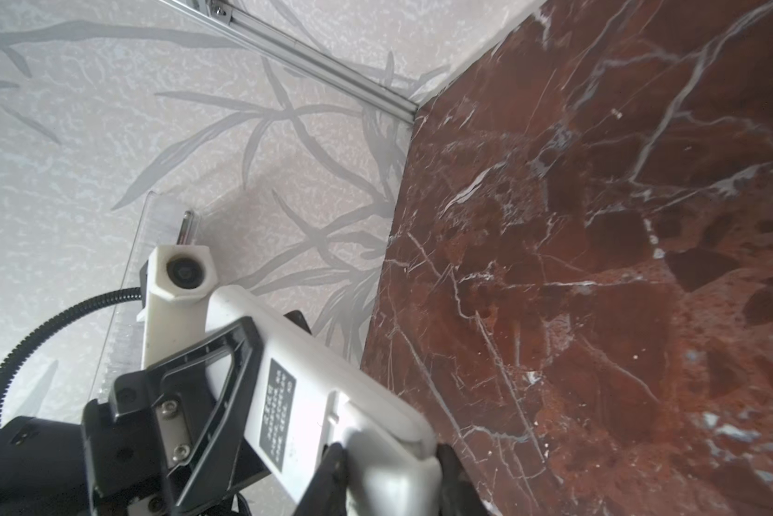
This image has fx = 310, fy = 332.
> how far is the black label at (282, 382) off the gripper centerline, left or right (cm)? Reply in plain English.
Compared with the fingertips, the black label at (282, 382) sits off to the side by 4cm to the left.
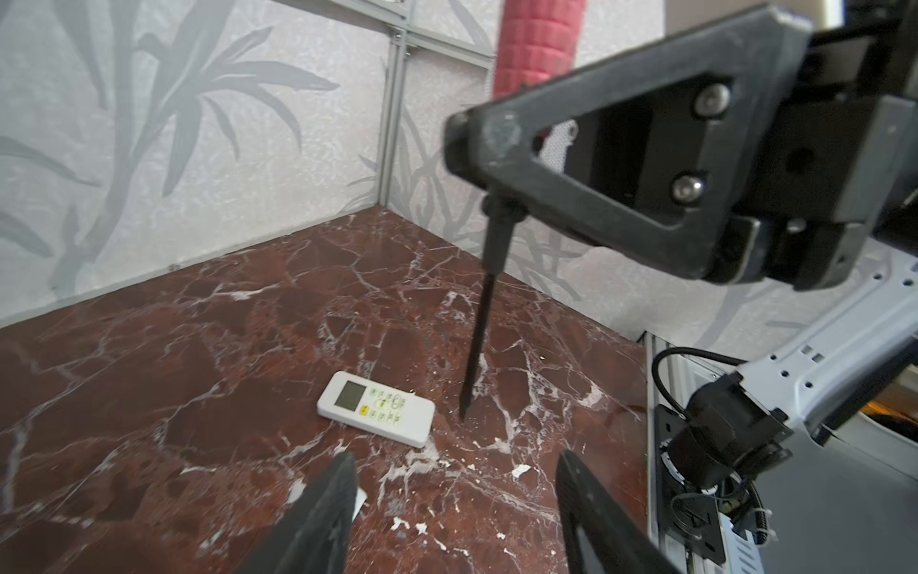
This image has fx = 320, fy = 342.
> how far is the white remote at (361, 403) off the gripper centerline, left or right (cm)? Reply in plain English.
Compared with the fingertips, the white remote at (361, 403) sits off to the side by 11cm to the left.
